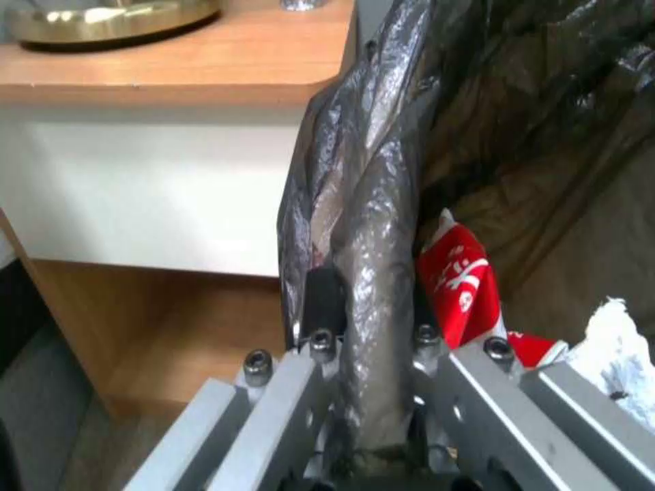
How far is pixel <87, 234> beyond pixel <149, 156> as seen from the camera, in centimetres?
around 6.8 centimeters
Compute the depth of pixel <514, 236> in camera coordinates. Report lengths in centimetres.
around 23.4 centimeters
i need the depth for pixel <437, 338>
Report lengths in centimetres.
around 10.8 centimeters
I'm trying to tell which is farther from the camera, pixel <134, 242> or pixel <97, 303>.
pixel <97, 303>
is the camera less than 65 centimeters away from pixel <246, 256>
yes
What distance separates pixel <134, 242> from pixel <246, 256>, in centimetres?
around 12.2 centimeters
